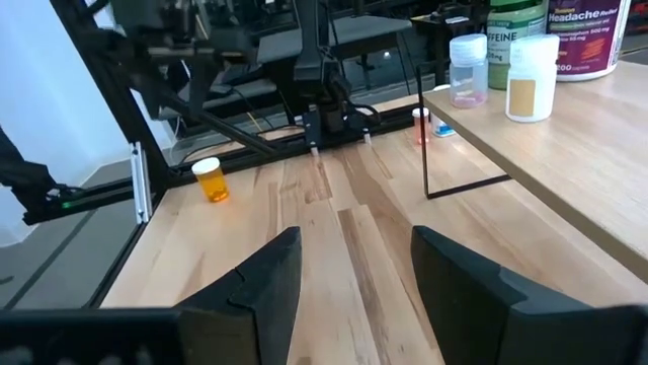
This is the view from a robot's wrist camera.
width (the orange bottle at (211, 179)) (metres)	0.04
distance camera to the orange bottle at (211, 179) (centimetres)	56
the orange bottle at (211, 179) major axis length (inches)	3
